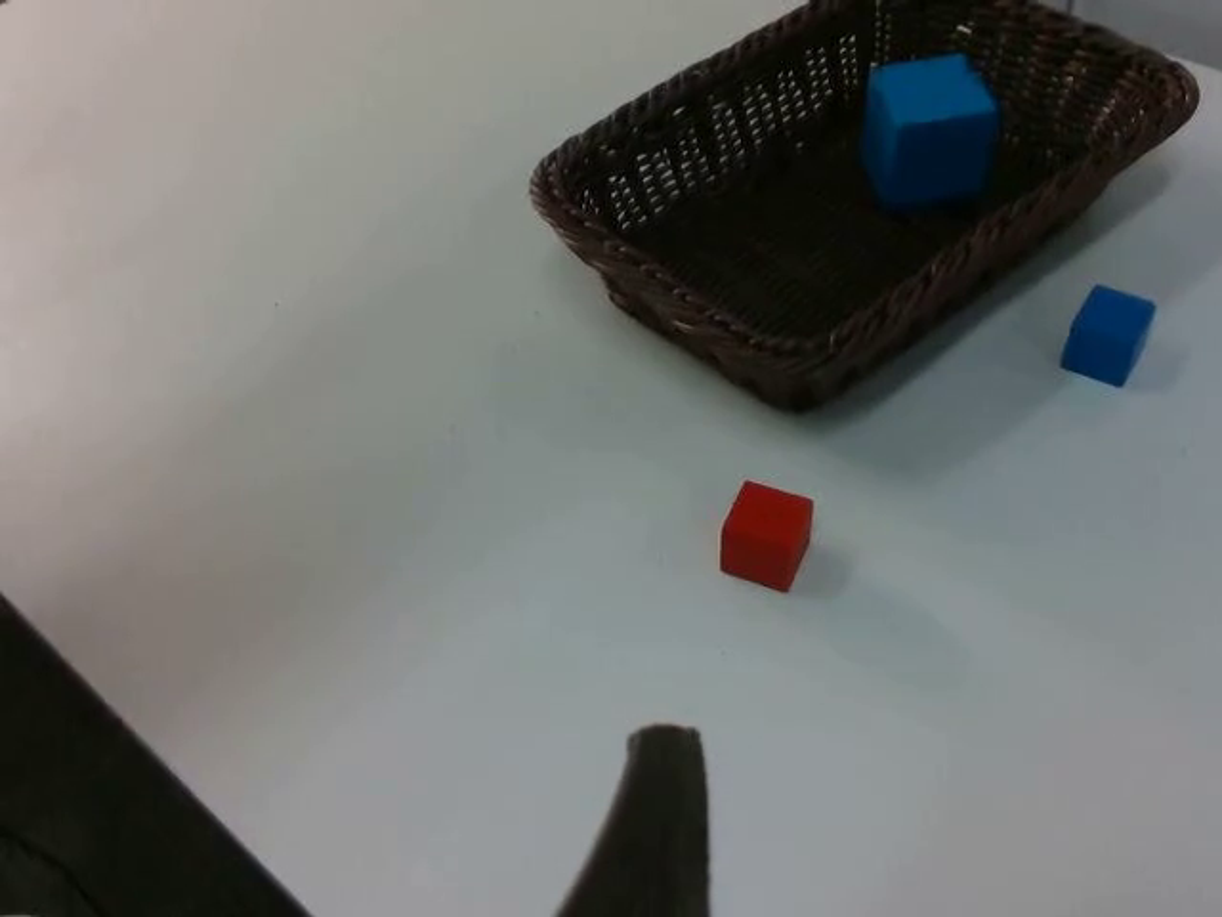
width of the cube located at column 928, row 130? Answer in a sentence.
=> The cube located at column 928, row 130 is roughly 6.5 centimetres across.
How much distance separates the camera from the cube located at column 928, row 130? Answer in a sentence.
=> Measured from the camera, the cube located at column 928, row 130 is 56.2 centimetres away.
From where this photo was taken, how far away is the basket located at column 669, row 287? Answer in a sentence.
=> The camera sees the basket located at column 669, row 287 at a depth of 50.2 centimetres.
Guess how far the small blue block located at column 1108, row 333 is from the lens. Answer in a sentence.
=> Measured from the camera, the small blue block located at column 1108, row 333 is 51.4 centimetres away.
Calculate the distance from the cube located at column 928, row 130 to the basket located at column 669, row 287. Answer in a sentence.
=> distance from the cube located at column 928, row 130 to the basket located at column 669, row 287 is roughly 16.4 centimetres
